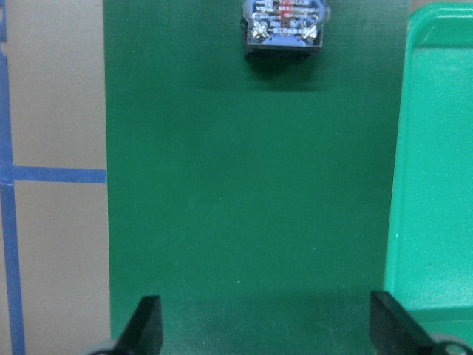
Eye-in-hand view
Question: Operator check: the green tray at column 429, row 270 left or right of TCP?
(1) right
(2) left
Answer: 1

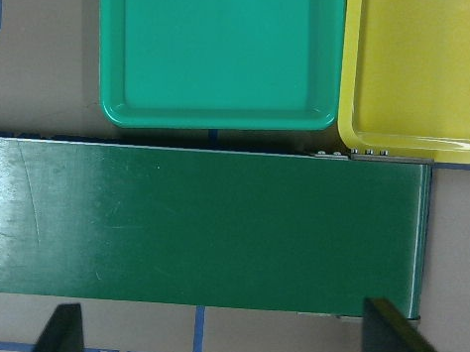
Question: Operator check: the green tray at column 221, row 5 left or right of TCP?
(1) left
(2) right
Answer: 2

